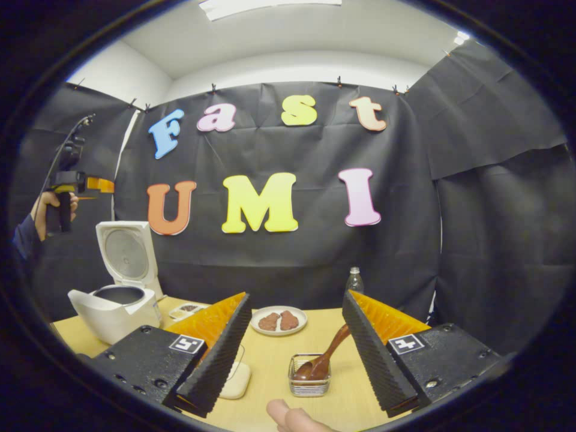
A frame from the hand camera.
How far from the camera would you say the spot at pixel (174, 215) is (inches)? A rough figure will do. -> 33 inches.
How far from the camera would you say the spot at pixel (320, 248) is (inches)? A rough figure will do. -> 32 inches.
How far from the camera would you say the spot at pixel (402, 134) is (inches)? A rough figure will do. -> 33 inches.
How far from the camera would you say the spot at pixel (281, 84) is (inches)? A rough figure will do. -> 35 inches.
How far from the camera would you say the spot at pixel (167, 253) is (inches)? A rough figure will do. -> 32 inches.
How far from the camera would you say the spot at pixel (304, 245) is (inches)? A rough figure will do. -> 33 inches.
